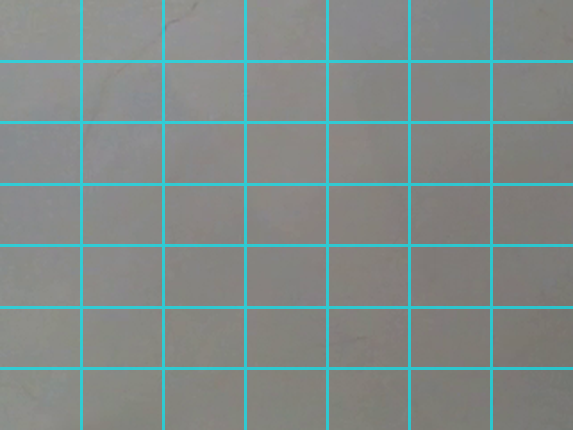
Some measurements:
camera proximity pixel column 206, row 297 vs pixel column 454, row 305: Pixel column 454, row 305
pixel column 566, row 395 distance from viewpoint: 19.5 centimeters
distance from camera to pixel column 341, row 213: 25.8 centimeters
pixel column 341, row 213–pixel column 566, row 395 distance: 10.3 centimeters
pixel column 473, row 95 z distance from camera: 26.6 centimeters
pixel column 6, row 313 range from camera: 28.7 centimeters
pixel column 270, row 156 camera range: 28.4 centimeters
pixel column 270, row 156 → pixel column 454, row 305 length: 10.1 centimeters
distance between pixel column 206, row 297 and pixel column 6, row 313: 8.7 centimeters
